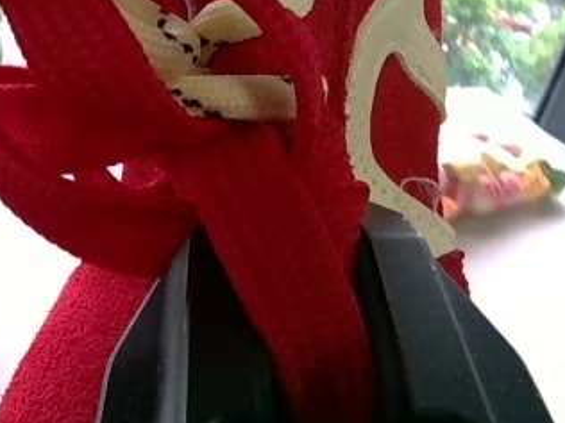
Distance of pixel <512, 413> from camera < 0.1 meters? yep
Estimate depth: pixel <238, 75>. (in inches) 2.9 inches from the camera.
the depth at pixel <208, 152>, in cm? 6.9 centimeters or so.
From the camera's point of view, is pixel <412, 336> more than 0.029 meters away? yep
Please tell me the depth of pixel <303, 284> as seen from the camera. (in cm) It's about 6.5 centimeters away.
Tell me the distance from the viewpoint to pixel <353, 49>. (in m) Close to 0.096 meters.
